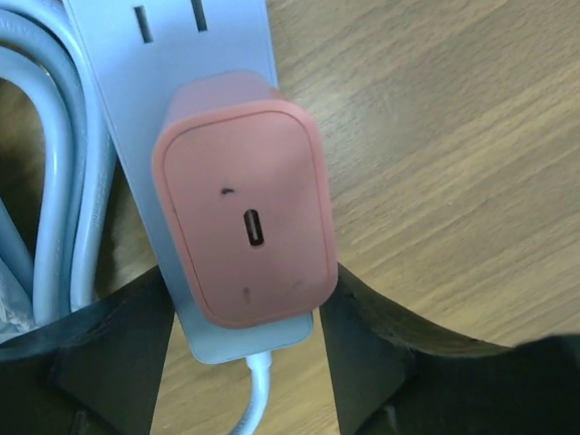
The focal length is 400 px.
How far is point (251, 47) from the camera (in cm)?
9.4
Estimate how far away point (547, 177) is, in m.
0.165
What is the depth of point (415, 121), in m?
0.144
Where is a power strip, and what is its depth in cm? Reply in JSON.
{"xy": [156, 32], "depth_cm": 9.0}
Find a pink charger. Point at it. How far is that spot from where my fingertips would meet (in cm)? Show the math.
Where the fingertips would meet: at (246, 268), depth ≈ 14.9 cm
Pink charger: at (239, 168), depth ≈ 7.0 cm
Ahead = object depth − fingertip depth = 7.0 − 14.9 = -7.9 cm
Right of the fingertips ≈ 0.2 cm
Down from the fingertips ≈ -2.8 cm
Distance = √(ahead² + right² + down²) = √((-7.9)² + 0.2² + (-2.8)²) = 8.4 cm
